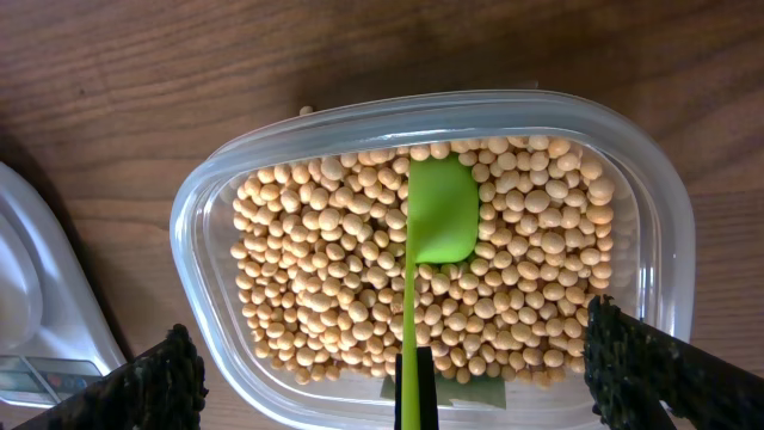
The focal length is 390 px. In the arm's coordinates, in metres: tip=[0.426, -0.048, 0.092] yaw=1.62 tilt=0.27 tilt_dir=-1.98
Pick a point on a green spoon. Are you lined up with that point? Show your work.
Green spoon: at (442, 237)
Going straight down, the gripper lands at: (412, 267)
Error right in the image ≈ 0.010 m
Error up in the image ≈ 0.014 m
Image right, in the arm's axes = (cos(yaw), sin(yaw)) = (cos(1.62), sin(1.62)) = (-0.049, 0.999)
Image up, in the arm's axes = (-sin(yaw), cos(yaw)) = (-0.999, -0.049)
Move = error right × image right + error up × image up = 0.010 × (-0.049, 0.999) + 0.014 × (-0.999, -0.049) = (-0.014, 0.009) m
Goal = tip + move = (0.426, -0.048) + (-0.014, 0.009) = (0.412, -0.039) m
Distance to move = √((-0.014)² + 0.009²) = 0.017 m
Lined up (within 0.02 m)? 0.017 < 0.02, so yes
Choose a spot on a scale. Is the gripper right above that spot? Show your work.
Scale: at (60, 350)
Going straight down, the gripper lands at: (412, 267)
Error right in the image ≈ -0.254 m
Error up in the image ≈ -0.113 m
Image right, in the arm's axes = (cos(yaw), sin(yaw)) = (cos(1.62), sin(1.62)) = (-0.049, 0.999)
Image up, in the arm's axes = (-sin(yaw), cos(yaw)) = (-0.999, -0.049)
Move = error right × image right + error up × image up = -0.254 × (-0.049, 0.999) + (-0.113) × (-0.999, -0.049) = (0.125, -0.248) m
Goal = tip + move = (0.426, -0.048) + (0.125, -0.248) = (0.551, -0.296) m
Distance to move = √(0.125² + (-0.248)²) = 0.278 m
Lined up (within 0.02 m)? 0.278 ≥ 0.02, so no
